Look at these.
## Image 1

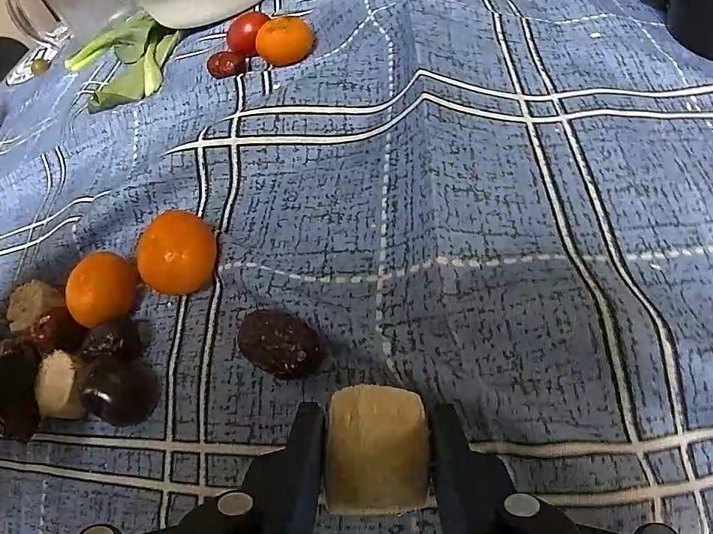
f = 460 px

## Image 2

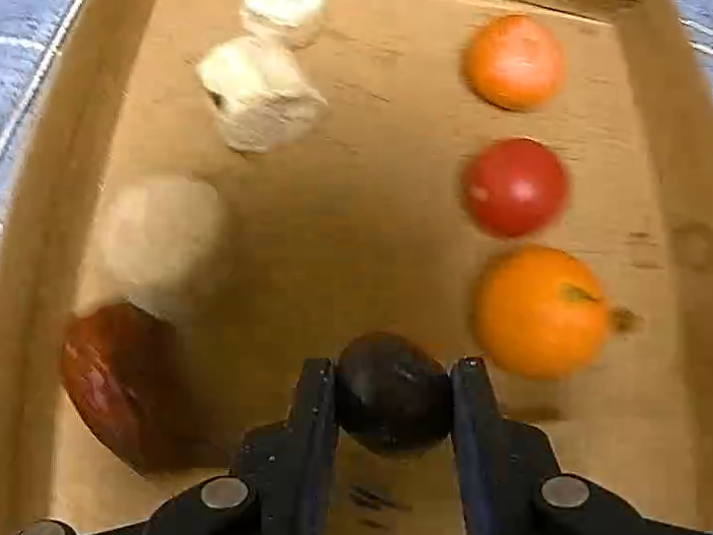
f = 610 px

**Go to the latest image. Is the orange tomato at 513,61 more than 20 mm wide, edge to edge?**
Yes.

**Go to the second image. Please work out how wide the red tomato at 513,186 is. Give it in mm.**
Approx. 32 mm.

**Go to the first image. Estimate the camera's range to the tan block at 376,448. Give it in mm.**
Approx. 105 mm.

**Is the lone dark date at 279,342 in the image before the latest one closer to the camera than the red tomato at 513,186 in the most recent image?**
Yes.

